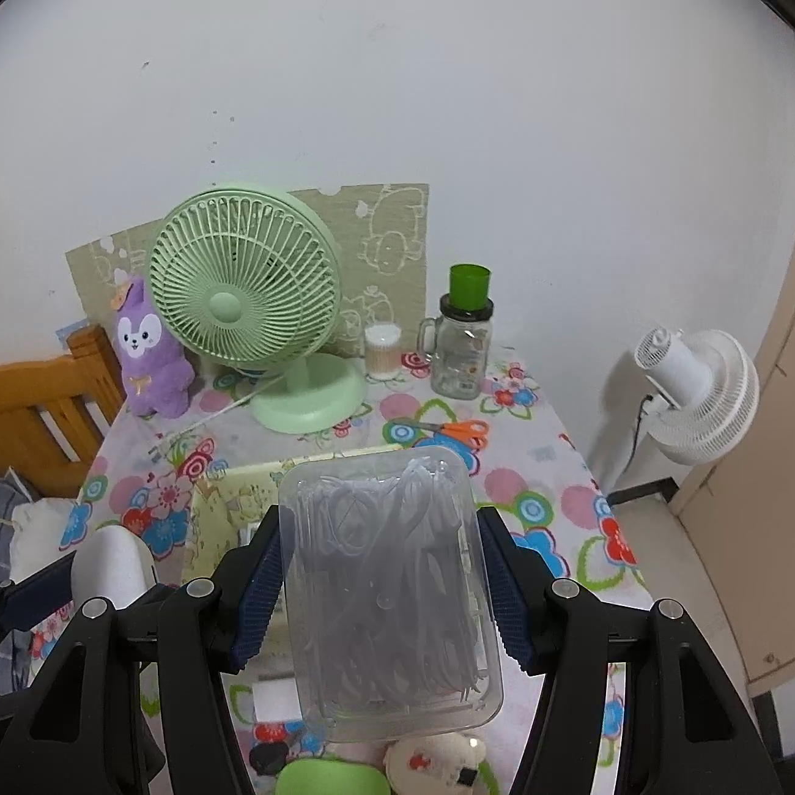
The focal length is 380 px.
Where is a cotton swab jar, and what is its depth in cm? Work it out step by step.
Pixel: (384, 346)
Opposite edges: (382, 323), (382, 380)
Size in the image = 380 - 323 = 57 px
Real size: about 8.7 cm
Depth = focal length * real size / size in the image = 380 * 8.7 / 57 = 58.0 cm
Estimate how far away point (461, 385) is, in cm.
51.5
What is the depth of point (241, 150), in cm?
39.0
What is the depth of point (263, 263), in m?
0.298
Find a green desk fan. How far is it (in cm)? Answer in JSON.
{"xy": [244, 285], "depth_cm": 31.2}
